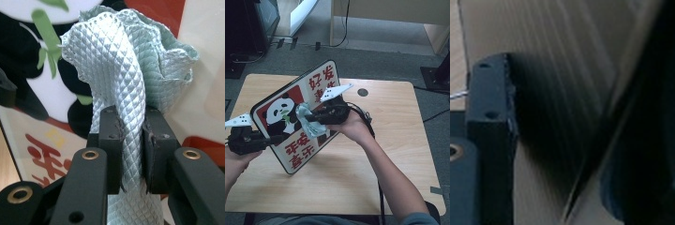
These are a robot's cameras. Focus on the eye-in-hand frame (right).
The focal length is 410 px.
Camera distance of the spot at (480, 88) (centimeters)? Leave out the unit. 9.4
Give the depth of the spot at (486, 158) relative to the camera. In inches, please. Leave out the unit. 3.3
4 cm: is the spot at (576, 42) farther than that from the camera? Yes
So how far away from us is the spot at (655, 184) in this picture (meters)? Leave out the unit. 0.069
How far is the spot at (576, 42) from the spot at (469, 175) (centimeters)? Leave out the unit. 2.9
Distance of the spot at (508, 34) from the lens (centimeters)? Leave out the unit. 12.1
